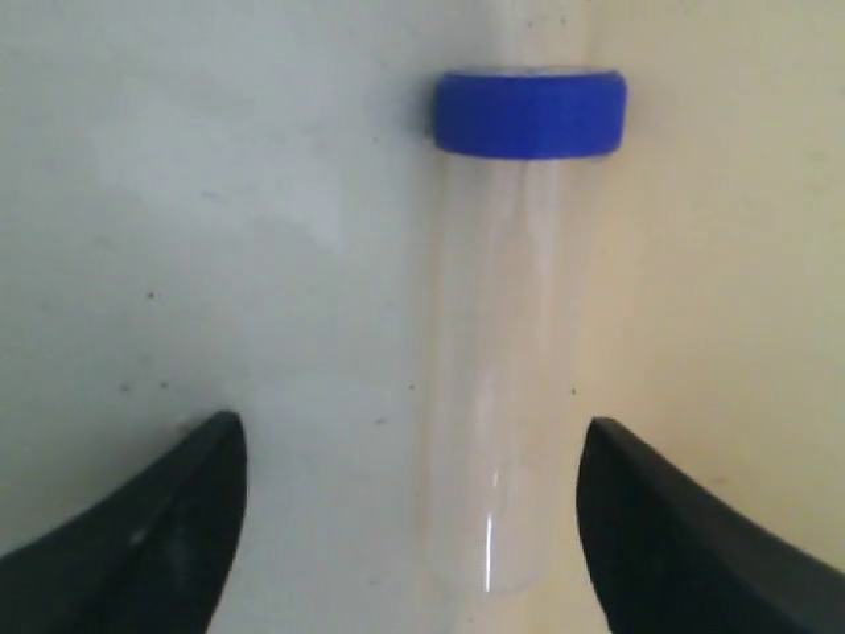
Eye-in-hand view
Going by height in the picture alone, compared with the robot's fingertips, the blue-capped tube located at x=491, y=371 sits higher.
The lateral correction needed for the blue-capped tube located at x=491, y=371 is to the right.
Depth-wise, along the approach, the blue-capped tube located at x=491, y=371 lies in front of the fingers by 2.4 centimeters.
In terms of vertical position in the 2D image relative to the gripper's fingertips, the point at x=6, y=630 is further down.
